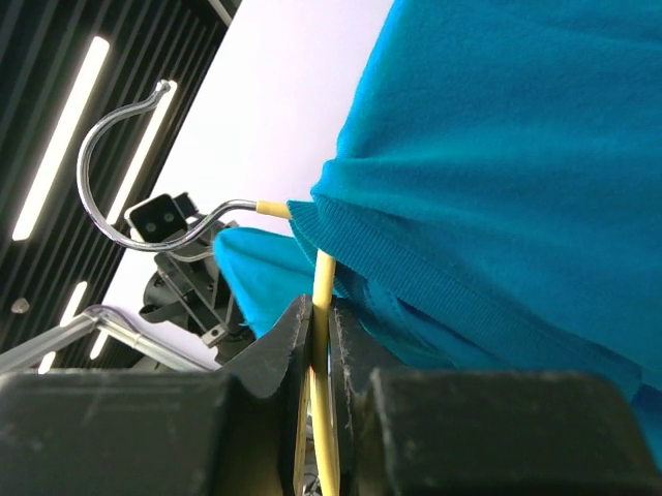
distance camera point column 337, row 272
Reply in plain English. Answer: I'd say 0.137 m.
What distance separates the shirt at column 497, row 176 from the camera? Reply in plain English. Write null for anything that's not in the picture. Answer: About 0.131 m.
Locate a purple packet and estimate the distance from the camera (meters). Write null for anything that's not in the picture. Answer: null
